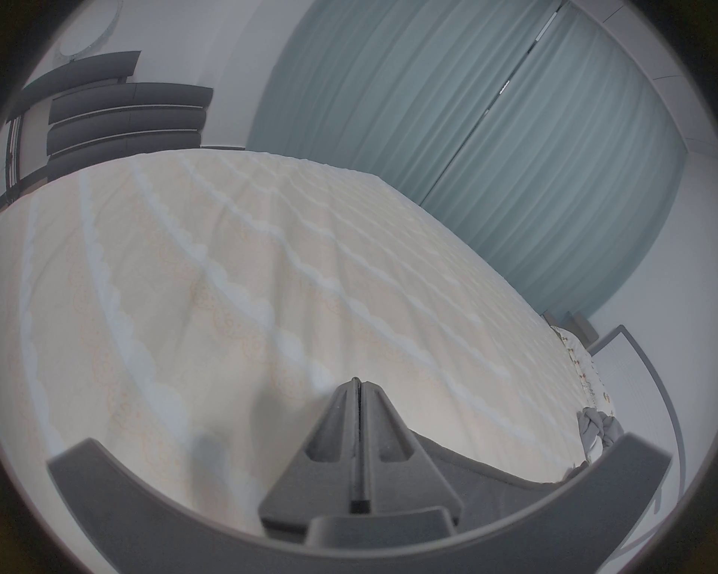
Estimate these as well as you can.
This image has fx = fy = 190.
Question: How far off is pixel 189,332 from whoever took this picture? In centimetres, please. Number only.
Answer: 9.0

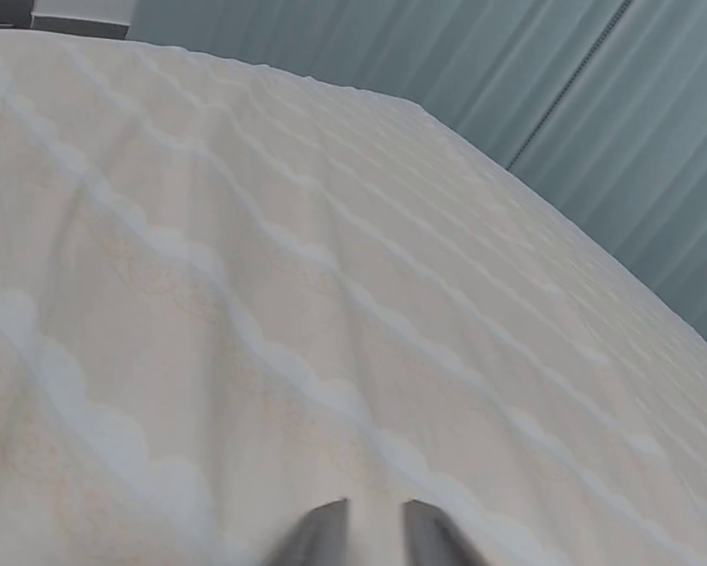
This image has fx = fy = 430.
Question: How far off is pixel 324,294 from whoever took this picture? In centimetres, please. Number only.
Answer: 21.3

